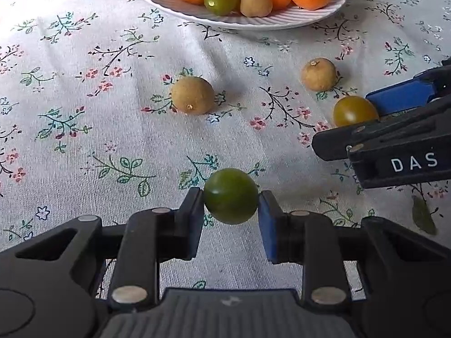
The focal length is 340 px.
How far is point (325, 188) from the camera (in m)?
0.19
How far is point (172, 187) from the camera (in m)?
0.18
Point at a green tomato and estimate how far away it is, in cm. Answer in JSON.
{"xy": [231, 202], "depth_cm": 14.3}
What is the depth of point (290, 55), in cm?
26.4
